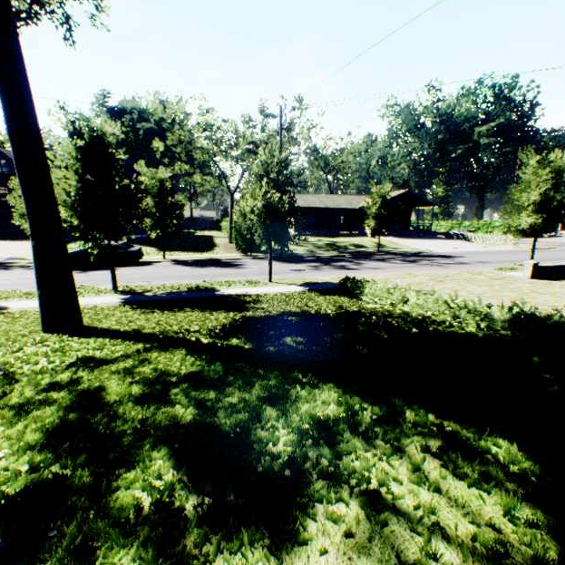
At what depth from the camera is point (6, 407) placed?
3352 mm

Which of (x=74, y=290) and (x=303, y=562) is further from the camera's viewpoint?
(x=74, y=290)

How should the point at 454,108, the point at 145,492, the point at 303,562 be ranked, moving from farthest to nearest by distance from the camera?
the point at 454,108, the point at 145,492, the point at 303,562

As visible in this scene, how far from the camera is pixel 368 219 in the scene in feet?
87.2

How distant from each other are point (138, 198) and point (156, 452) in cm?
1380

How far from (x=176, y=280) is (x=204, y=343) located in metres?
11.1

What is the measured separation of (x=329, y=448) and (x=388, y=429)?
0.58 meters

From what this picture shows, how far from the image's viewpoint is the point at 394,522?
182cm

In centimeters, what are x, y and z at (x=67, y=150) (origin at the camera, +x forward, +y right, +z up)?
(1161, -855, 524)

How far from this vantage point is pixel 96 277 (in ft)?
54.0

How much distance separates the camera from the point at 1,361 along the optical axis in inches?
205

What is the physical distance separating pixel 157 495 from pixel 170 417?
99 cm

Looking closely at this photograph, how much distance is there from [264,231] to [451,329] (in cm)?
898

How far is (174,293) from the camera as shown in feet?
41.1

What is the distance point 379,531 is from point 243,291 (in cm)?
1130

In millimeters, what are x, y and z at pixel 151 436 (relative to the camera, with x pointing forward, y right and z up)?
(2635, -1175, -1386)

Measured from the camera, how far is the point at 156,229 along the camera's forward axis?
23.2 meters

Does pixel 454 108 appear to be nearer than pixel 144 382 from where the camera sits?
No

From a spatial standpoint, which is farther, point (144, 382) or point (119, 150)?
point (119, 150)

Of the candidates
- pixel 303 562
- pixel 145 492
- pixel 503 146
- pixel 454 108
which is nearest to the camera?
pixel 303 562

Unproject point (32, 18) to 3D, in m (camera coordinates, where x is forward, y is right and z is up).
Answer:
(8.11, -6.96, 7.35)

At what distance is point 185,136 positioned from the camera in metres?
27.7

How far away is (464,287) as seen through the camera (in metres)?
12.8
